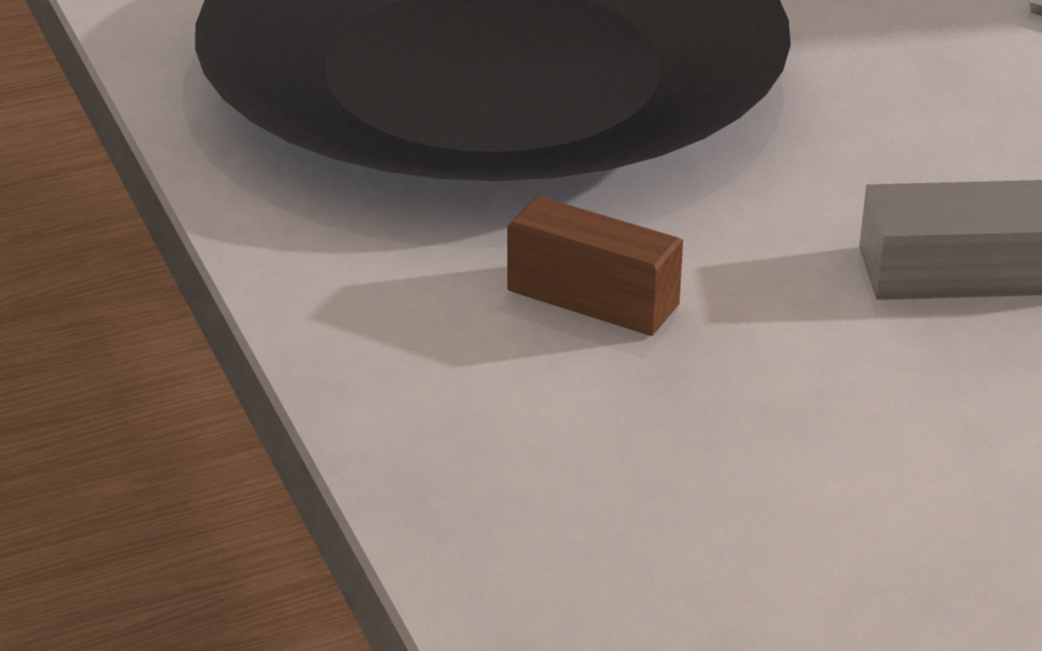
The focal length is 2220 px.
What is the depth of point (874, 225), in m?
0.69
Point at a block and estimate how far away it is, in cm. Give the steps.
Pixel: (594, 264)
Endpoints: (507, 240), (680, 291)
Apparent size = sqrt((680 - 507)^2 + (291 - 240)^2) = 180 px
Real size ≈ 5.5 cm
Distance = focal length * real size / apparent size = 2220 * 5.5 / 180 = 67.8 cm
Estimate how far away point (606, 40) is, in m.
0.82
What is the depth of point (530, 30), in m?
0.82
